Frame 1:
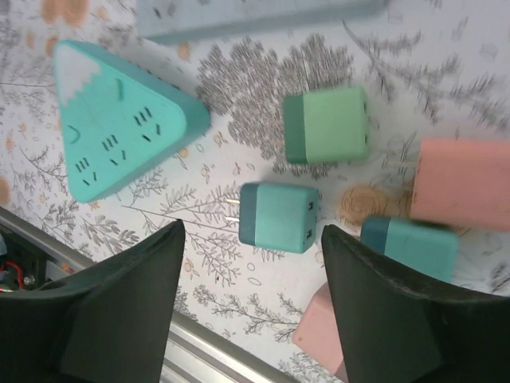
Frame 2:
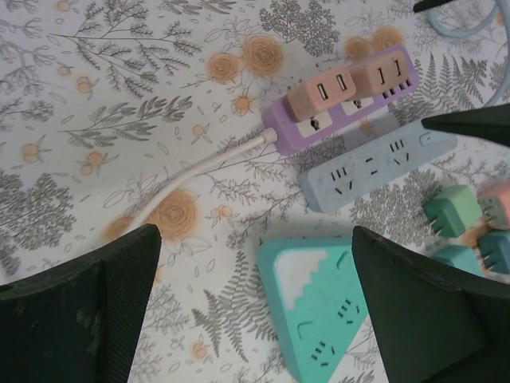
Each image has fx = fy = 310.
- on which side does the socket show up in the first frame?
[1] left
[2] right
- [1]
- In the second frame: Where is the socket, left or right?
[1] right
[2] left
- [1]
